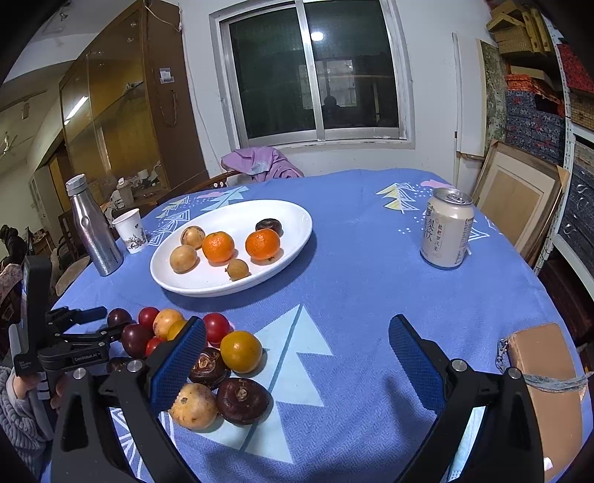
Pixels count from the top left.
Question: how much further is the spot at (189,79) than the spot at (415,422) from the cam
Options: 454 mm | 312 mm | 964 mm | 662 mm
Answer: 964 mm

Question: I'd like the distance from the camera to the spot at (229,113).
Options: 631 mm | 1293 mm
Answer: 1293 mm

Question: The spot at (341,425) is how far from the camera?
Options: 18 mm | 134 mm | 35 mm | 69 mm
Answer: 134 mm

